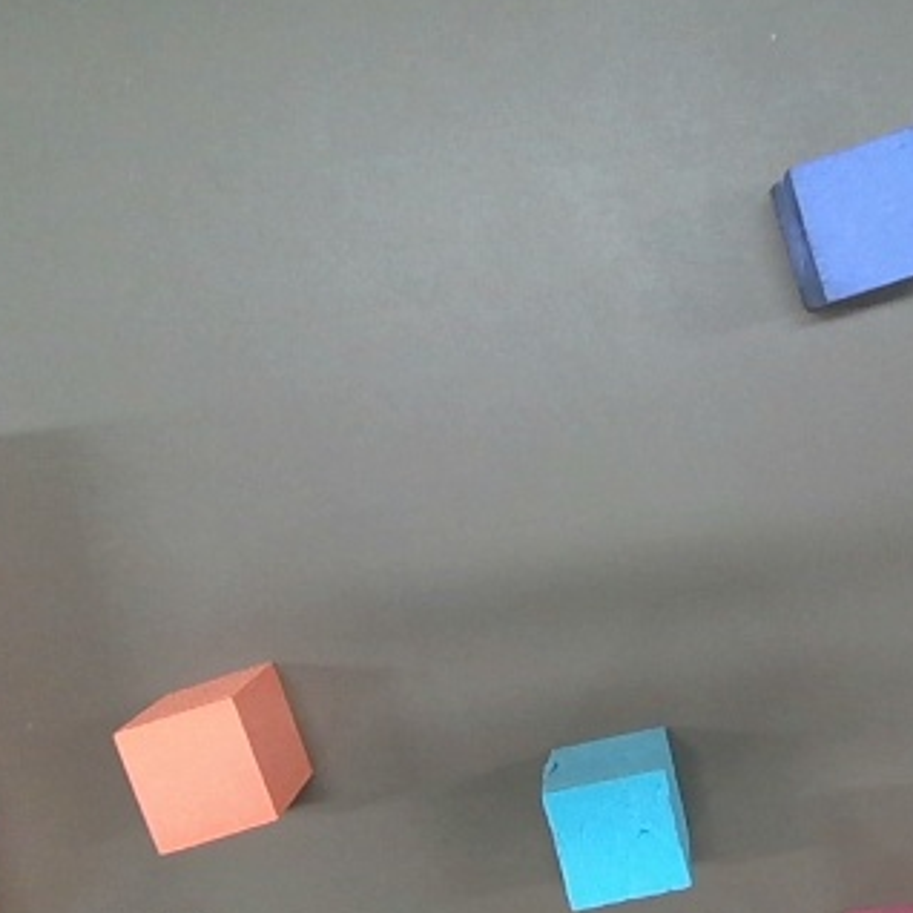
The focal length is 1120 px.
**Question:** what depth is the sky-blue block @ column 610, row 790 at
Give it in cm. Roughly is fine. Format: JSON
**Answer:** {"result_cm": 50}

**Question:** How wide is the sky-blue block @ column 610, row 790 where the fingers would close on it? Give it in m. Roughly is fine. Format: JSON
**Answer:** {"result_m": 0.06}

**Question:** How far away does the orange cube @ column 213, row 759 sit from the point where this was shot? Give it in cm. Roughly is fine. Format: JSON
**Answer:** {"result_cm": 50}

